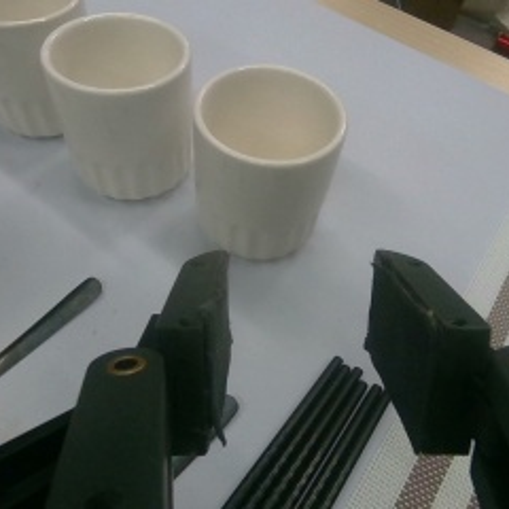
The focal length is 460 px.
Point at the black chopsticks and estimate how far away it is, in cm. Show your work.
Position in the image: (317, 437)
Edge pixels: (281, 430), (347, 480)
Size in the image = √((347 − 281)² + (480 − 430)²) = 83 px
Physical size ≈ 3.0 cm
Distance = focal length × physical size ÷ size in the image = 460 × 3.0 ÷ 83 = 16.6 cm
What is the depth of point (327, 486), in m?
0.167
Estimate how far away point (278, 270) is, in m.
0.223
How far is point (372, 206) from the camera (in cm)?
25.3
